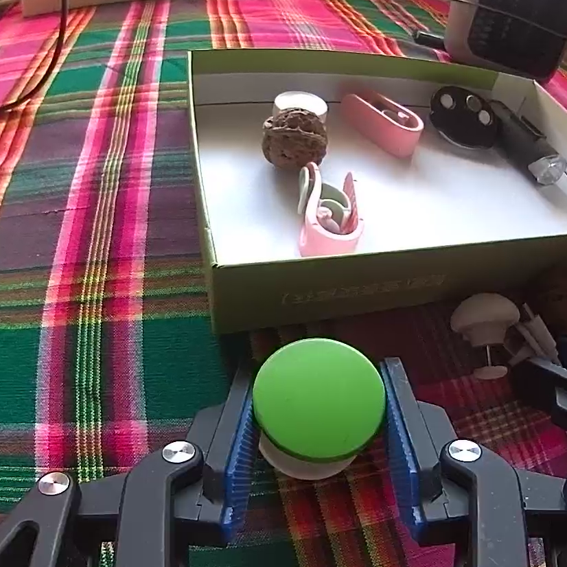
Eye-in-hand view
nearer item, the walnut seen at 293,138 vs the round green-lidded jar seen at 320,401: the round green-lidded jar
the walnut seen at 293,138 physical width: 0.028 meters
